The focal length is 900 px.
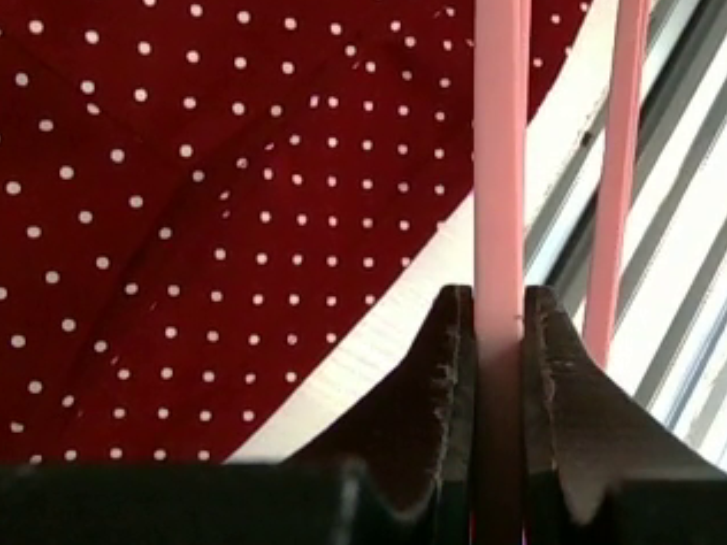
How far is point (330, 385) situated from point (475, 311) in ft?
0.573

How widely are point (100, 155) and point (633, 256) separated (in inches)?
7.44

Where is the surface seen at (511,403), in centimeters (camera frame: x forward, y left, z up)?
(9.9, -1.6, -1.4)

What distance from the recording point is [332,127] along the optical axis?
10.72 inches

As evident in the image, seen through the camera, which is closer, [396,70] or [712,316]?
[396,70]

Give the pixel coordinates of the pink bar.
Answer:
(504,54)

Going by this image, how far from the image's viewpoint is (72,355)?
0.256 metres

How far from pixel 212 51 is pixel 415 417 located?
0.600 ft

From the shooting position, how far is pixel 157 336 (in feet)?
0.870

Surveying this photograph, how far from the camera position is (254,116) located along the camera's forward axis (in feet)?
0.855

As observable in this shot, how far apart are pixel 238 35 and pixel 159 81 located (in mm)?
25

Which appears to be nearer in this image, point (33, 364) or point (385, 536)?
point (385, 536)

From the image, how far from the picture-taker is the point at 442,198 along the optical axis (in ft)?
0.963

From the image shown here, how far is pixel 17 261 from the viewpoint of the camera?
246mm

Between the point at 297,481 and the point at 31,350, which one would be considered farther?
the point at 31,350

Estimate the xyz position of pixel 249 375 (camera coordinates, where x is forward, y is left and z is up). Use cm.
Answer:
(28.2, 3.3, -3.0)

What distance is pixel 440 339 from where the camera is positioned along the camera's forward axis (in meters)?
0.117

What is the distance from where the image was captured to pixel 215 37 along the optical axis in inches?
9.84
